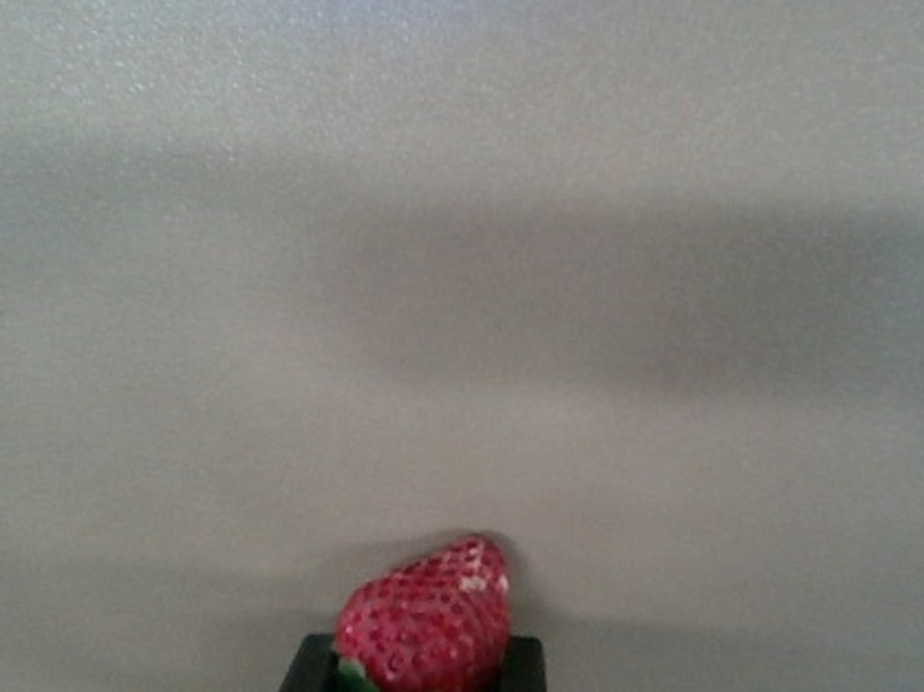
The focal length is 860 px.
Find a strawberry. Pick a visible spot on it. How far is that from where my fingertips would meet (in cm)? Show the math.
Where the fingertips would meet: pixel (425, 688), depth ≈ 16.4 cm
Strawberry: pixel (424, 629), depth ≈ 13.9 cm
Forward = object depth - fingertip depth = 13.9 - 16.4 = -2.5 cm
Right of the fingertips ≈ 0.1 cm
Down from the fingertips ≈ -1.9 cm
Straight-line distance = √(forward² + right² + down²) = √((-2.5)² + 0.1² + (-1.9)²) = 3.1 cm
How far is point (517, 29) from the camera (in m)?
0.135
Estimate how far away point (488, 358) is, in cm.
14.9
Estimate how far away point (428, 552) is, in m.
0.159
